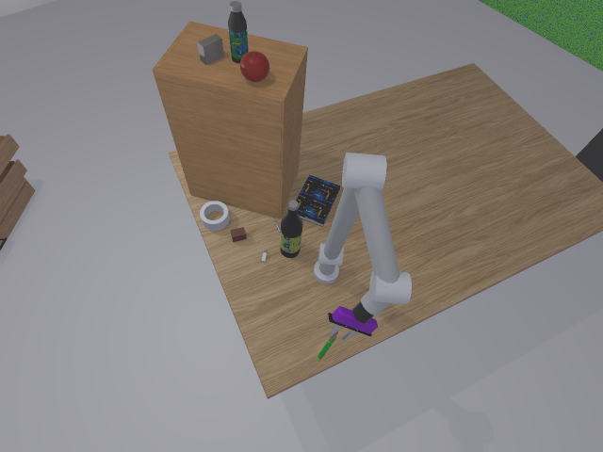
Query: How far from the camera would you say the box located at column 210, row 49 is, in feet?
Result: 3.6ft.
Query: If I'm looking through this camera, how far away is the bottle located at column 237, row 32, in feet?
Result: 3.4ft.
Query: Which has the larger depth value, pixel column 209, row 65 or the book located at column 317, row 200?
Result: The book located at column 317, row 200.
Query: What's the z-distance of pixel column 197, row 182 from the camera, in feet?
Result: 4.9ft.
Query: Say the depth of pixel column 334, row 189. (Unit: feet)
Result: 5.3ft.
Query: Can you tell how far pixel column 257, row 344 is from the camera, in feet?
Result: 4.2ft.
